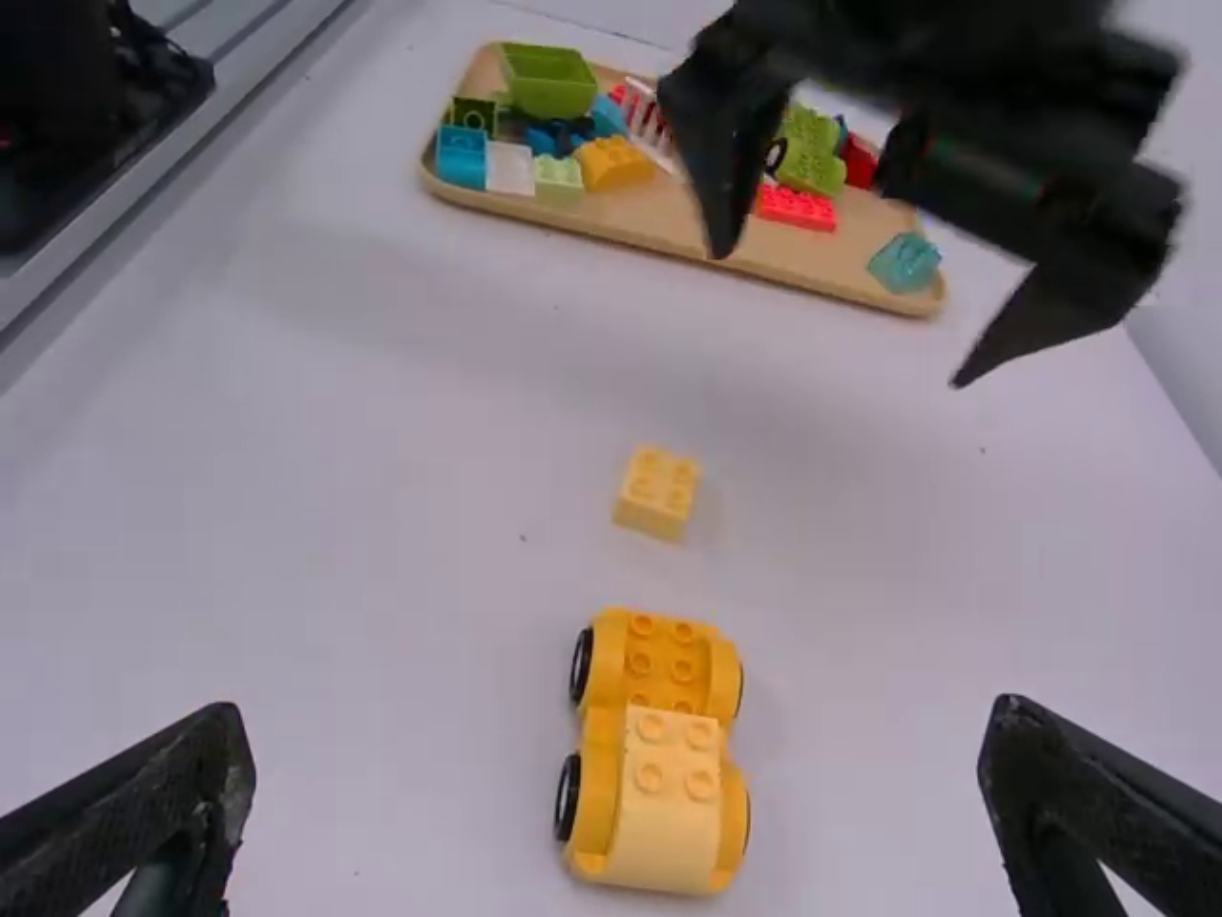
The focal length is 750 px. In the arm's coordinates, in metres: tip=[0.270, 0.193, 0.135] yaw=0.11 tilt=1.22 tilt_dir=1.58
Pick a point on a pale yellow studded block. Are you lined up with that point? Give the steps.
Pale yellow studded block: pixel (669, 812)
Spot straight below the gripper: below the image
Gap right in the image ≈ 0.049 m
Gap up in the image ≈ 0.038 m
Image right, in the arm's axes = (cos(yaw), sin(yaw)) = (cos(0.11), sin(0.11)) = (0.994, 0.110)
Image up, in the arm's axes = (-sin(yaw), cos(yaw)) = (-0.110, 0.994)
Move = gap right × image right + gap up × image up = 0.049 × (0.994, 0.110) + 0.038 × (-0.110, 0.994) = (0.045, 0.043) m
New position = tip + move = (0.270, 0.193) + (0.045, 0.043) = (0.315, 0.236) m
Distance to move = √(0.045² + 0.043²) = 0.062 m
Lined up (within 0.02 m)? 0.062 ≥ 0.02, so no
